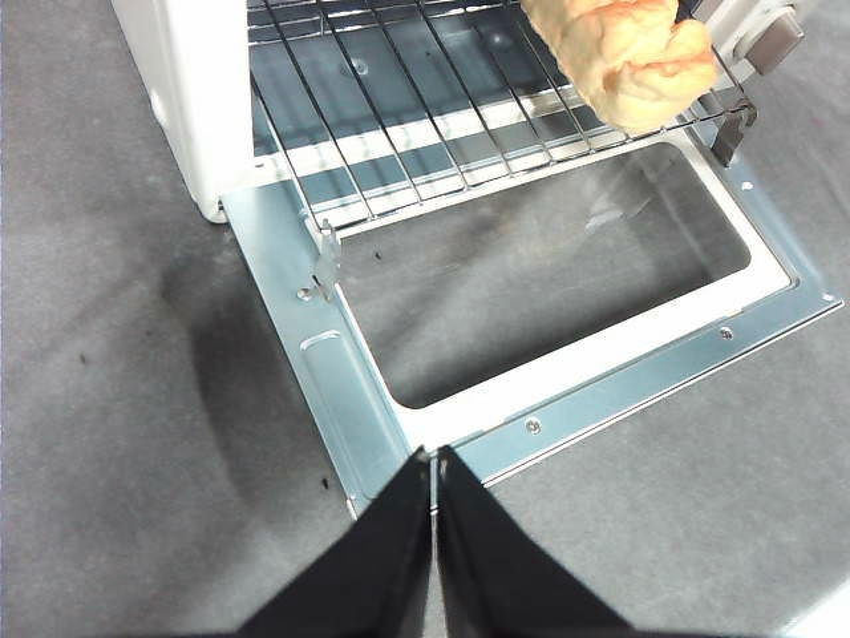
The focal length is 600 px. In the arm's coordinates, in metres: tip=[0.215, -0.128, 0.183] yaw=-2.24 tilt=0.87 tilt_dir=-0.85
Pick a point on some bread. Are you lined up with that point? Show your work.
Bread: at (630, 52)
Spot straight below the gripper: (360, 563)
Offset right in the image: about 0.096 m
Offset up in the image: about 0.200 m
Image right, in the arm's axes = (cos(yaw), sin(yaw)) = (cos(-2.24), sin(-2.24)) = (-0.620, -0.784)
Image up, in the arm's axes = (-sin(yaw), cos(yaw)) = (0.784, -0.620)
Move = offset right * image right + offset up * image up = 0.096 * (-0.620, -0.784) + 0.200 * (0.784, -0.620) = (0.097, -0.199) m
Target = tip + move = (0.215, -0.128) + (0.097, -0.199) = (0.312, -0.327) m
Distance to move = sqrt(0.097^2 + (-0.199)^2) = 0.221 m
Lined up (within 0.02 m)? 0.221 >= 0.02, so no
